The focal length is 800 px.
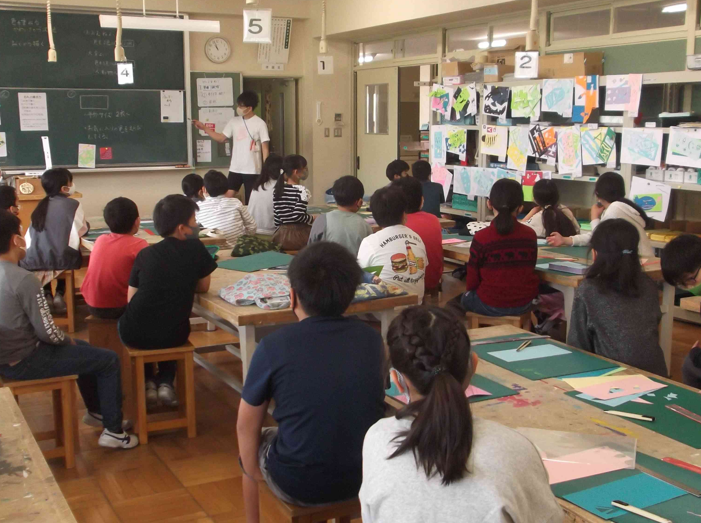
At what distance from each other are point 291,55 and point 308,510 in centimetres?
777

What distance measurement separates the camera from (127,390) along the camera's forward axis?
12.4 ft

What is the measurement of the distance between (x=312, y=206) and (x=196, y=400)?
176 inches

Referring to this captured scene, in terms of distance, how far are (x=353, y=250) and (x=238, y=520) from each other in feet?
5.85

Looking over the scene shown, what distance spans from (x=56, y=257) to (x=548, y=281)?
9.94 ft

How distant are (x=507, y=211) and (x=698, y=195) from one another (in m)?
2.27

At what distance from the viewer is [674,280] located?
311cm

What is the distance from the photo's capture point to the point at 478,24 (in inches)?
295

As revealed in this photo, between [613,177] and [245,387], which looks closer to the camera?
[245,387]

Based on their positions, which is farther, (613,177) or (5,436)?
(613,177)

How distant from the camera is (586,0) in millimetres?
6188

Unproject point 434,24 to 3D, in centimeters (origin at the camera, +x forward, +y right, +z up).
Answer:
(788, 82, 231)

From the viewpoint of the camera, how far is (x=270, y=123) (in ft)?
32.1

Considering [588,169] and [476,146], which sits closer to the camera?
[588,169]

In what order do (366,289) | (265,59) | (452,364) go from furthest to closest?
(265,59) → (366,289) → (452,364)

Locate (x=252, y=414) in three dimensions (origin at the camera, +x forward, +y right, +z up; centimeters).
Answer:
(216, -26, -41)

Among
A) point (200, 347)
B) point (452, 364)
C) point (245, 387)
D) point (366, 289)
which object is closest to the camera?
point (452, 364)

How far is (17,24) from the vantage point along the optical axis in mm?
7738

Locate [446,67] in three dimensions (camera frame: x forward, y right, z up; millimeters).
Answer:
(7160, 856, 1728)

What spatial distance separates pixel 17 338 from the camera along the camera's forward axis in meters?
3.16

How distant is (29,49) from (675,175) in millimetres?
6032

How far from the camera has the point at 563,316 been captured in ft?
14.6

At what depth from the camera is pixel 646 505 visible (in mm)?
1546
